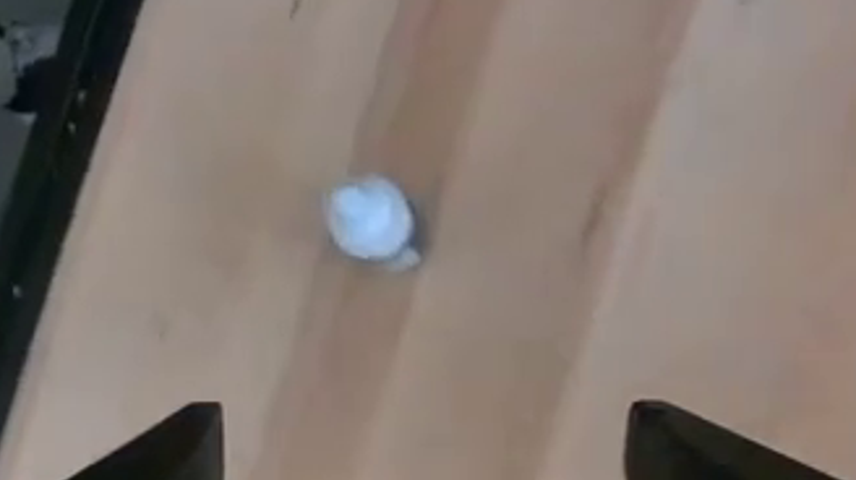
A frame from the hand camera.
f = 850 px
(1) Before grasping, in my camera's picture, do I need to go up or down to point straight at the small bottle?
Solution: Up.
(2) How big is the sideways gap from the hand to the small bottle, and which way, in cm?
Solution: Left 0.9cm.
